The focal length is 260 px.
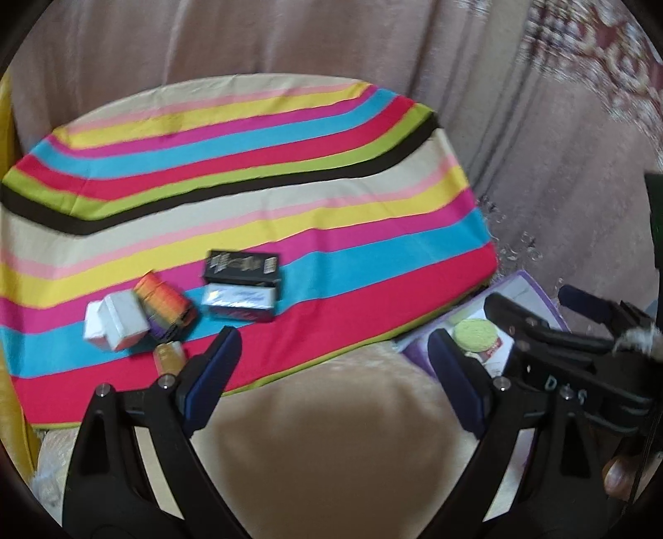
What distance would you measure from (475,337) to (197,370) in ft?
1.370

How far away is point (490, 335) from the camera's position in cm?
36.5

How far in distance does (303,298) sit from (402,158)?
0.381 meters

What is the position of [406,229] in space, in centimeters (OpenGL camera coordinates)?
(11.7, 5.0, -40.8)

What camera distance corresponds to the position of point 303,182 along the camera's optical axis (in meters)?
0.447

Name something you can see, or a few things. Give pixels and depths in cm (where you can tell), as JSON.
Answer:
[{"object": "beige cushion", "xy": [332, 448]}, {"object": "striped table", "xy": [289, 174], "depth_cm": 46.0}]

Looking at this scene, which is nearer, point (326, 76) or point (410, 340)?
point (410, 340)

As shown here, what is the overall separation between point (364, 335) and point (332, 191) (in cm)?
26.9

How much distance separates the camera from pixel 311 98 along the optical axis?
563 mm

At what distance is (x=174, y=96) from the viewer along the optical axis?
0.405 meters

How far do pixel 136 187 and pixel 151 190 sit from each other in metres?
0.043

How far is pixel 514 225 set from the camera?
904 mm

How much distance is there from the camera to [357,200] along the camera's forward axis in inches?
17.12

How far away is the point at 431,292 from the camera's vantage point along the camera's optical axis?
0.327m

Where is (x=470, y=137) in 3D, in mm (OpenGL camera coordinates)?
(520, 471, -807)

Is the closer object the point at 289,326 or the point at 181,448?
the point at 181,448

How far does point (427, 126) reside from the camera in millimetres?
454
